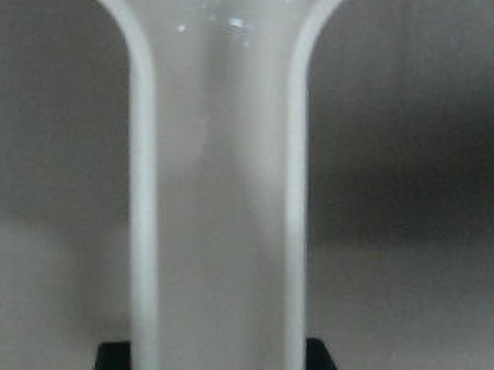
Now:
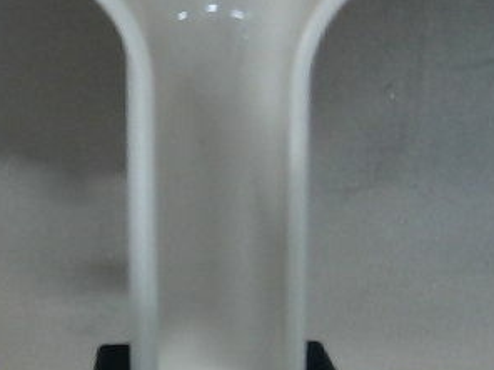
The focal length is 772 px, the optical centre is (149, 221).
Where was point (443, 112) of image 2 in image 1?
out of view
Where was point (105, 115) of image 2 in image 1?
out of view
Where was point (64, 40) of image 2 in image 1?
out of view
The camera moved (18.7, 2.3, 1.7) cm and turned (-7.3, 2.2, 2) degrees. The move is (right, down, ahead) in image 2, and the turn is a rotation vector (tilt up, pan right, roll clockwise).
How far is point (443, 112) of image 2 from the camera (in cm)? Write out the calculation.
In image 1: out of view, so can't triangulate
Estimated depth ≈ 21.0 cm
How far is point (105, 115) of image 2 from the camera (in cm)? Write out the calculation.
In image 1: out of view, so can't triangulate
Estimated depth ≈ 20.6 cm
